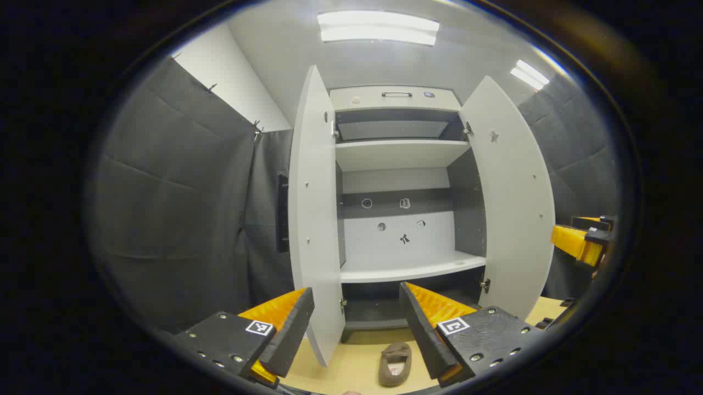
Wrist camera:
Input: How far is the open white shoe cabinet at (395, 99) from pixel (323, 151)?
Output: approx. 43.4 cm
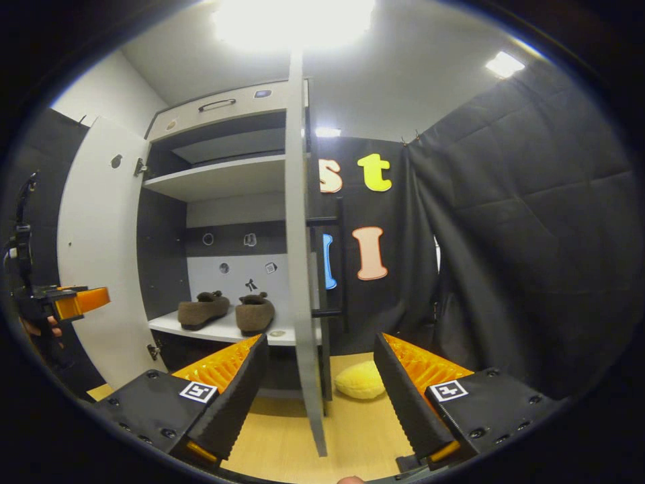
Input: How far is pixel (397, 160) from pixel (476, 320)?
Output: approx. 106.8 cm
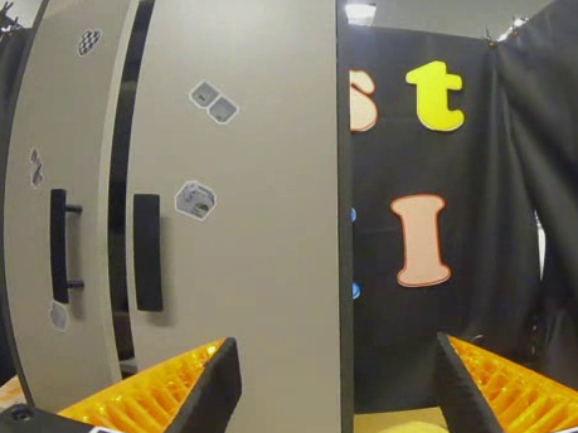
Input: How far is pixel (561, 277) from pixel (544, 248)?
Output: approx. 11.4 cm
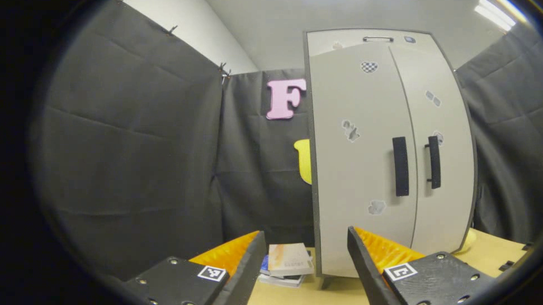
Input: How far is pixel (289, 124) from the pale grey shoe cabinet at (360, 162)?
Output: approx. 83.5 cm
